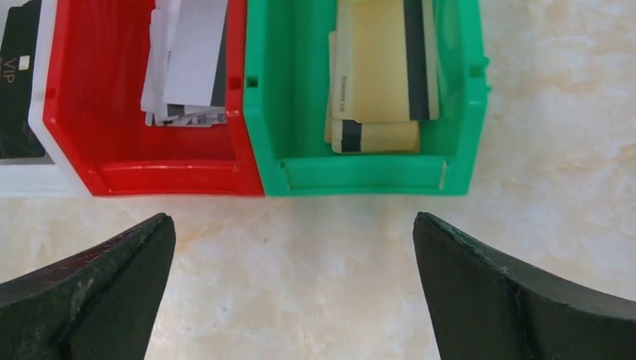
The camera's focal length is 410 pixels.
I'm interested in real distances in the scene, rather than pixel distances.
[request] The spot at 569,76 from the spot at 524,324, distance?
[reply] 0.243 meters
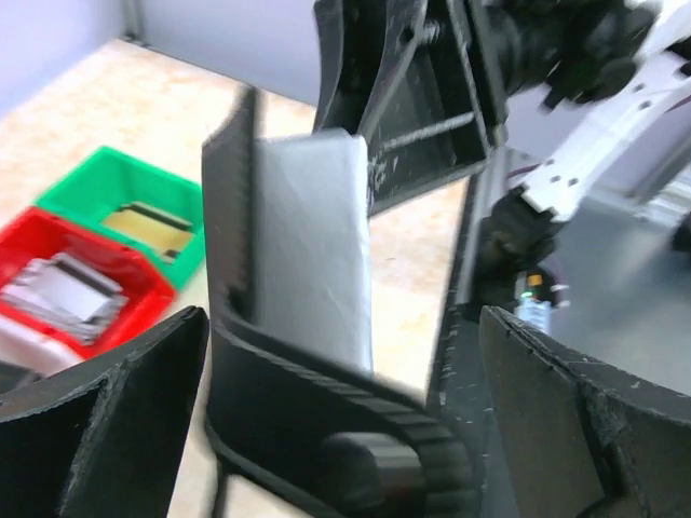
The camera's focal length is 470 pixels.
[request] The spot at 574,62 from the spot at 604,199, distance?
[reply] 0.646 meters
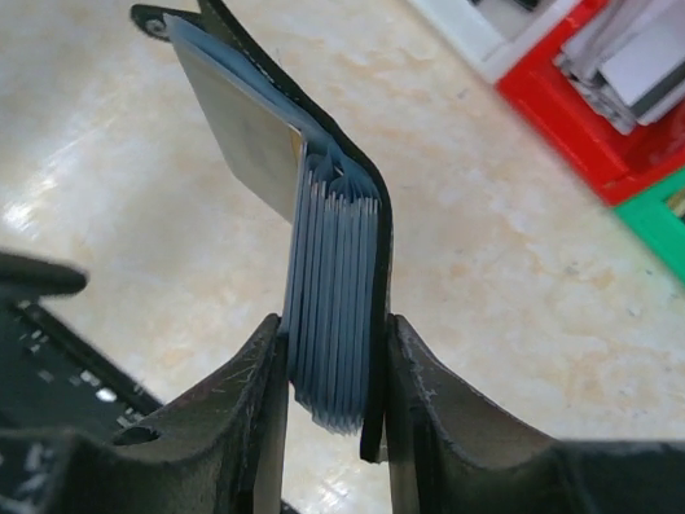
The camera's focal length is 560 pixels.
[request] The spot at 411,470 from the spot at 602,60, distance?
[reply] 0.386 meters
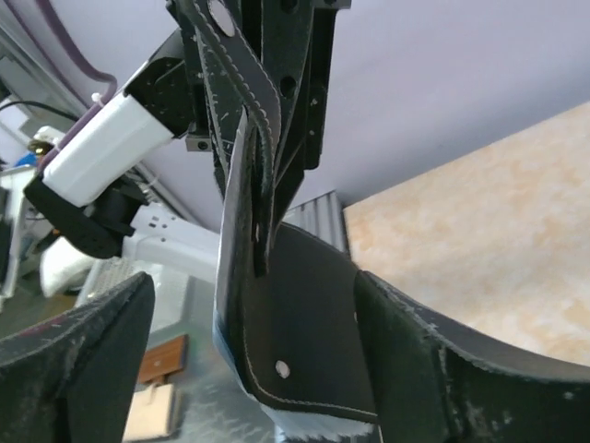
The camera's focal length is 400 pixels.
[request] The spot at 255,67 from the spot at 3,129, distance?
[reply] 3.981 meters
